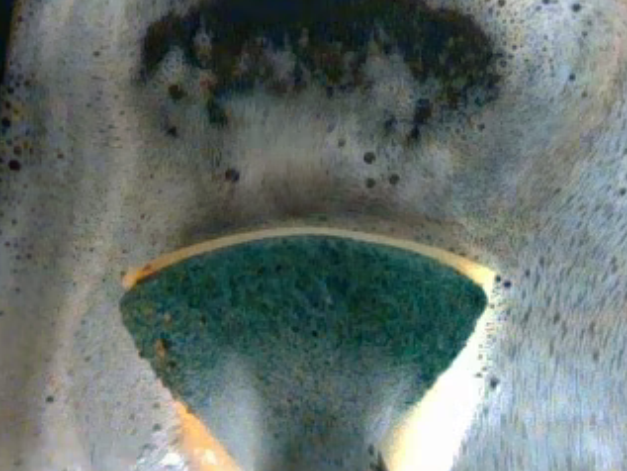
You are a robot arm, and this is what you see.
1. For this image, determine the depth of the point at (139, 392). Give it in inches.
4.4
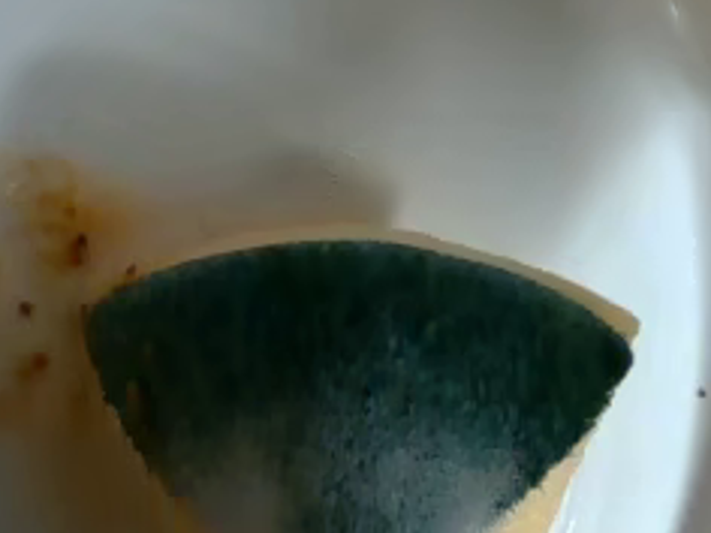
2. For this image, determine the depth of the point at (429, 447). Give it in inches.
3.2
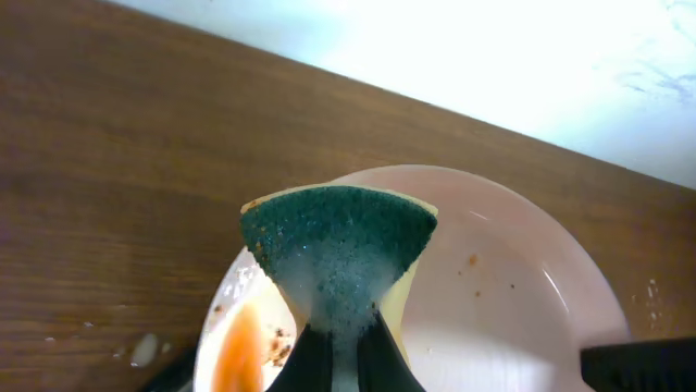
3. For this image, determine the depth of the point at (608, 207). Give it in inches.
18.9
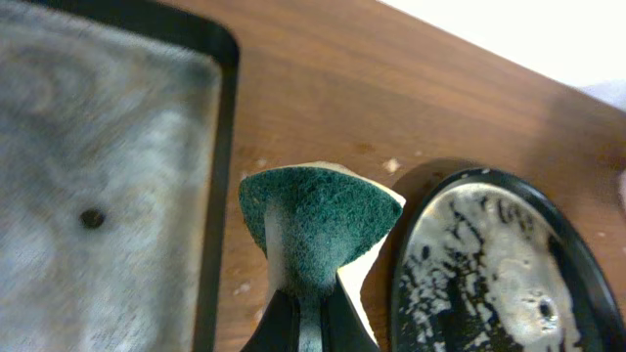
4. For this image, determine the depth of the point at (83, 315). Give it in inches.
7.2
